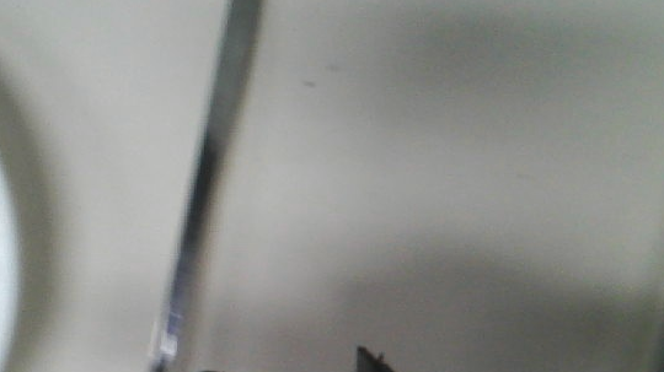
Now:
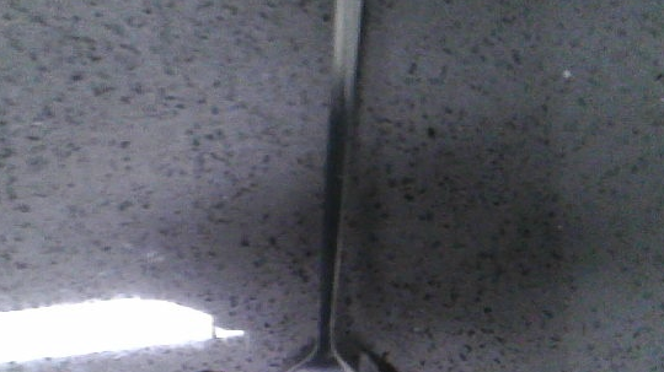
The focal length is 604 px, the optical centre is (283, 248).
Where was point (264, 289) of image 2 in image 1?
out of view
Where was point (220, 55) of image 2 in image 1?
out of view
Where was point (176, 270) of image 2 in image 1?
out of view
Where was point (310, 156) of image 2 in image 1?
out of view
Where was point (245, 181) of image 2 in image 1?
out of view
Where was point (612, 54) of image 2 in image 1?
out of view
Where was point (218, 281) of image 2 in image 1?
out of view
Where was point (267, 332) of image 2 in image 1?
out of view
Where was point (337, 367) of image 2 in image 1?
out of view
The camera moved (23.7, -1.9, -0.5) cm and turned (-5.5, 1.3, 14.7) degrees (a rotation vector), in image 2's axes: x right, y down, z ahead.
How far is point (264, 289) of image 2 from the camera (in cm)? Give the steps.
In image 1: out of view, so can't triangulate
Depth ~ 19.3 cm
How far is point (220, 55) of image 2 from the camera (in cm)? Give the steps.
In image 1: out of view, so can't triangulate
Depth ~ 18.4 cm
